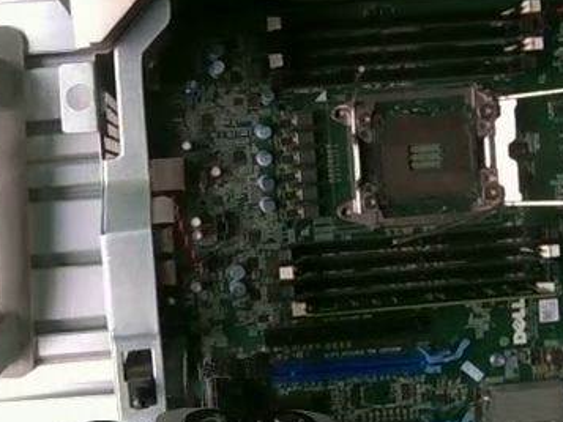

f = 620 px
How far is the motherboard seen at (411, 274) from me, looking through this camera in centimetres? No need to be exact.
37 centimeters.
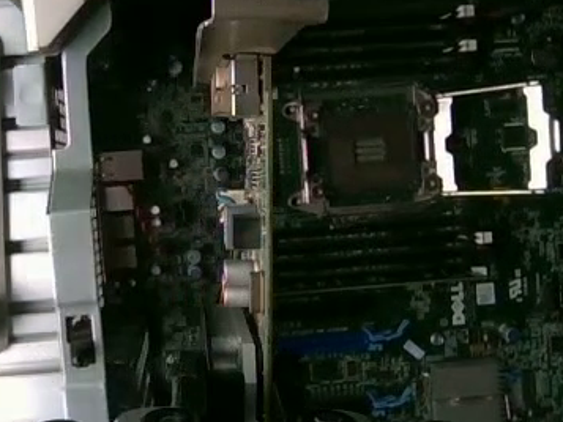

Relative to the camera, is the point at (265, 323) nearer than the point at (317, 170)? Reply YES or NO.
YES
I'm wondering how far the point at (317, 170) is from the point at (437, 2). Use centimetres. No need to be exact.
Straight line: 13 centimeters.
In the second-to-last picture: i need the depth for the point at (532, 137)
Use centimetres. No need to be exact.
Depth: 38 centimeters.
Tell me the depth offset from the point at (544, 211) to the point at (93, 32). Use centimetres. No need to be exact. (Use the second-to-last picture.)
I'd say -18 centimeters.
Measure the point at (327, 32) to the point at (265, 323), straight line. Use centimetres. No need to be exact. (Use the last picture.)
Roughly 27 centimeters in a straight line.
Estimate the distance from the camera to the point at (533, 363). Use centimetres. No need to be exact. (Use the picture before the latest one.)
Estimated at 38 centimeters.
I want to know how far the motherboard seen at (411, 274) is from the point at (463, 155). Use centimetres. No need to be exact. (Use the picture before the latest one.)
Just about 7 centimeters.
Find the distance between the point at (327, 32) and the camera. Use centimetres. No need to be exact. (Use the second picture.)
About 38 centimeters.
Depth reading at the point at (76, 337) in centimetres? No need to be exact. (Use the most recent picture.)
It's roughly 23 centimeters from the lens.
